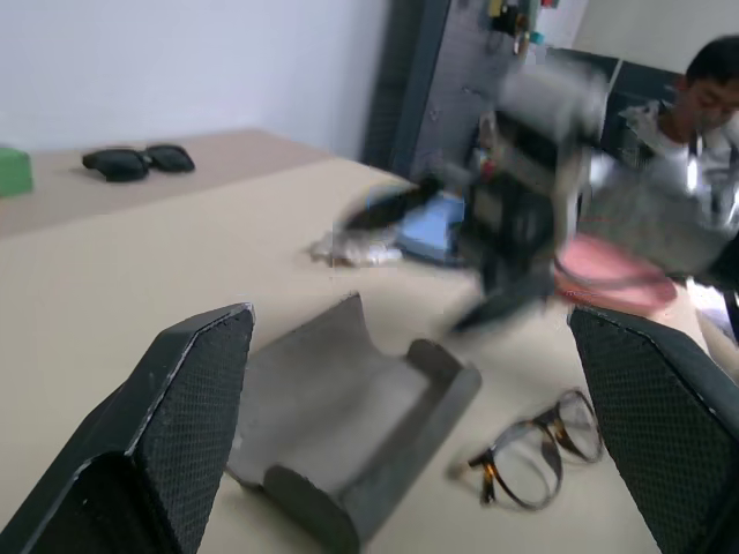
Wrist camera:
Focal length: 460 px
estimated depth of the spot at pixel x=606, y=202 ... 0.319 meters
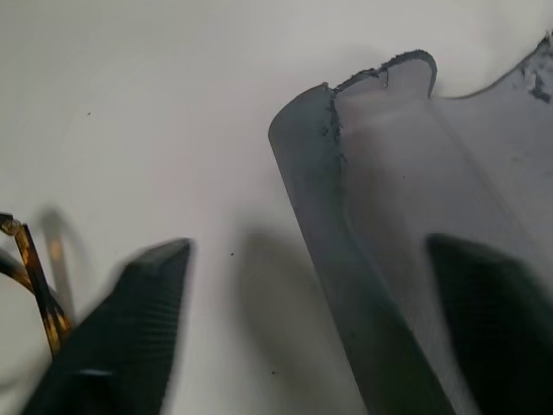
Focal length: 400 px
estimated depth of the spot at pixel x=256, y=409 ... 0.110 meters
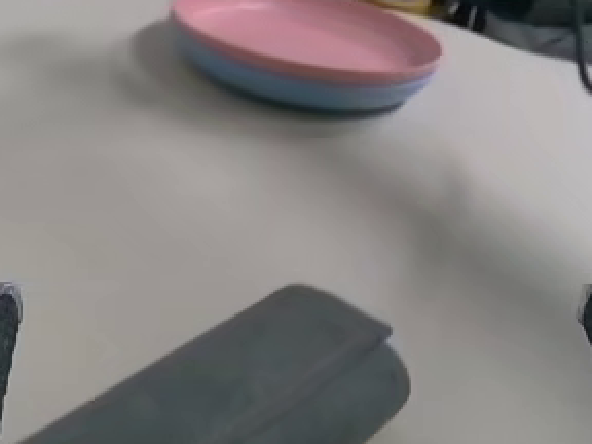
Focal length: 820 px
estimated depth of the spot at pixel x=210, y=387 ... 0.237 meters
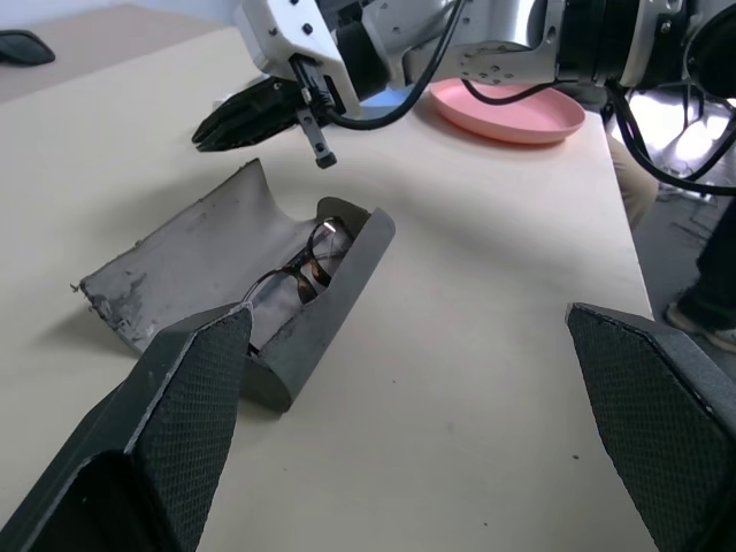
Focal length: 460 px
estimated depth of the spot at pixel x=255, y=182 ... 0.317 meters
